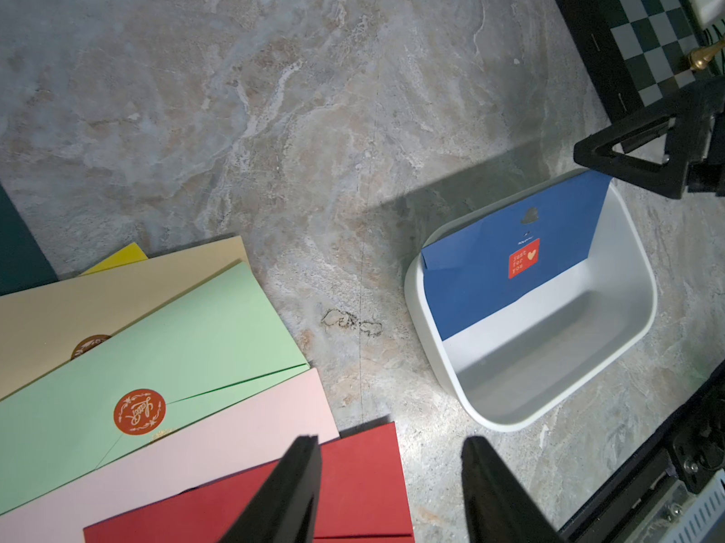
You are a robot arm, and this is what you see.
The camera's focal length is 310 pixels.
Determine whether the blue envelope at (503,271) is positioned to the right of the gripper in the frame. Return a boolean. Answer: True
